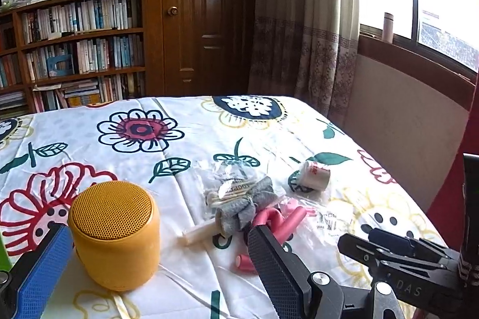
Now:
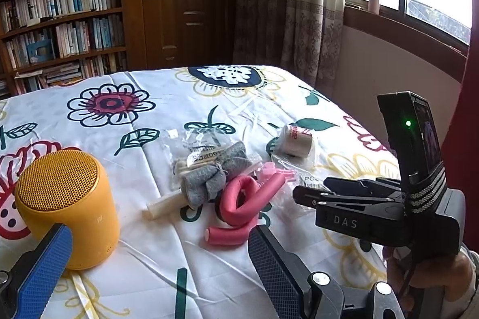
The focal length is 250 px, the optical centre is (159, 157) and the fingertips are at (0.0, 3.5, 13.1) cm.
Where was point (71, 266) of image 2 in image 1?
[113, 287]
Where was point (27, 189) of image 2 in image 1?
[82, 217]
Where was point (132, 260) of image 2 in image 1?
[170, 282]
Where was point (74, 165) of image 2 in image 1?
[129, 197]
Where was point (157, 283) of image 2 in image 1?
[192, 303]
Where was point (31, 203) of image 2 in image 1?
[88, 231]
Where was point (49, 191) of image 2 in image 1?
[107, 220]
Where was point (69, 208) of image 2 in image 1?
[126, 238]
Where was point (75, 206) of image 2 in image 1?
[132, 236]
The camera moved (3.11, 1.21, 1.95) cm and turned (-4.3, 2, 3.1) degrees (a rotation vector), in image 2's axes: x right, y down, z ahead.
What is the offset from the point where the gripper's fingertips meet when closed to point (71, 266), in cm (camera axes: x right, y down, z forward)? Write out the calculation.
Match in image 1: (113, 287)
Lens distortion: too large to triangulate
Depth by eye: about 17.8 cm
Right of the camera: about -7.1 cm
Down from the camera: about 8.8 cm
From the fingertips = (right, down, depth) - fingertips = (-7.1, 8.8, 17.8) - (0.0, 3.5, 13.1) = (-7.1, 5.3, 4.7) cm
If I closed now, would that point be between the fingertips? no
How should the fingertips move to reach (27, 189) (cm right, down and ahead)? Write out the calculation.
Match in image 1: (82, 217)
Lens distortion: too large to triangulate
Depth by eye: about 15.2 cm
Right of the camera: about -8.9 cm
Down from the camera: about 2.2 cm
From the fingertips = (right, down, depth) - fingertips = (-8.9, 2.2, 15.2) - (0.0, 3.5, 13.1) = (-8.9, -1.3, 2.1) cm
If I closed now, would that point be between the fingertips? no
